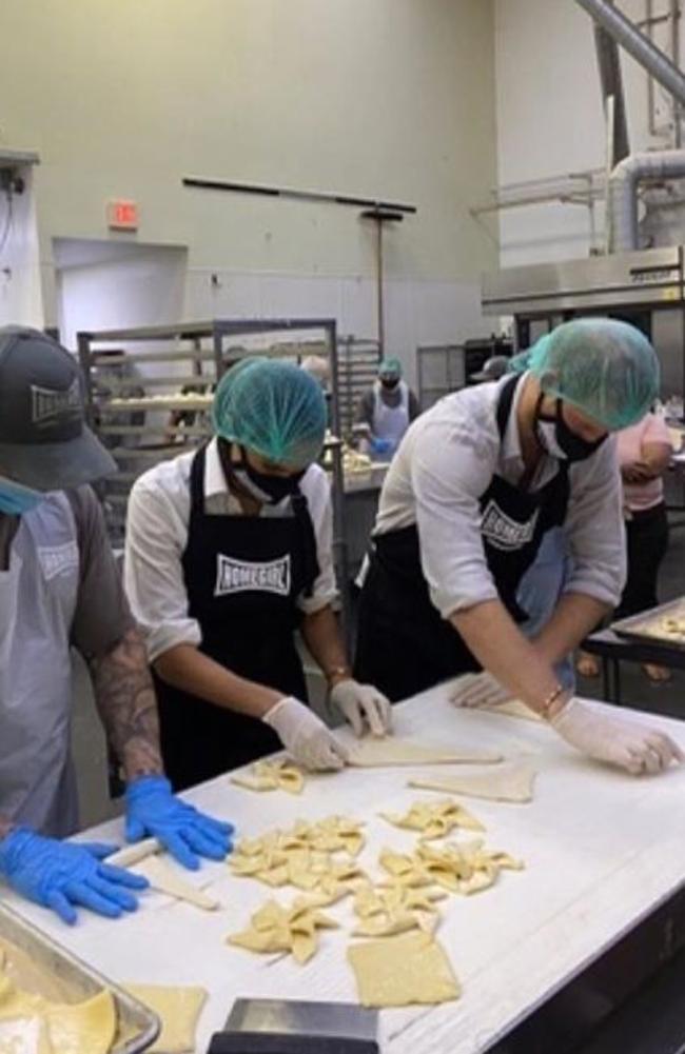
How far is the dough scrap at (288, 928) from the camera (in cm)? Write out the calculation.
Opposite edges: (227, 941), (336, 923)
Real span: about 10.9 cm
Apparent span = sqrt((336 - 227)^2 + (941 - 923)^2) = 110 px
Focal length: about 1010 px
Distance from the camera = focal length * real span / apparent span = 1010 * 10.9 / 110 = 100.1 cm
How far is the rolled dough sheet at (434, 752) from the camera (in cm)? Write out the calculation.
Opposite edges: (347, 760), (501, 755)
Real span: about 22.1 cm
Apparent span = sqrt((501 - 347)^2 + (760 - 755)^2) = 154 px
Distance from the camera = focal length * real span / apparent span = 1010 * 22.1 / 154 = 144.9 cm
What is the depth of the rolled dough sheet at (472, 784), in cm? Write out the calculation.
Opposite edges: (410, 779), (534, 793)
Real span: about 16.5 cm
Apparent span = sqrt((534 - 410)^2 + (793 - 779)^2) = 125 px
Distance from the camera = focal length * real span / apparent span = 1010 * 16.5 / 125 = 133.3 cm
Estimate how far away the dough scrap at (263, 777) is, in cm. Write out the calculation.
Opposite edges: (231, 776), (305, 778)
Real span: about 10.1 cm
Apparent span = sqrt((305 - 231)^2 + (778 - 776)^2) = 74 px
Distance from the camera = focal length * real span / apparent span = 1010 * 10.1 / 74 = 137.9 cm
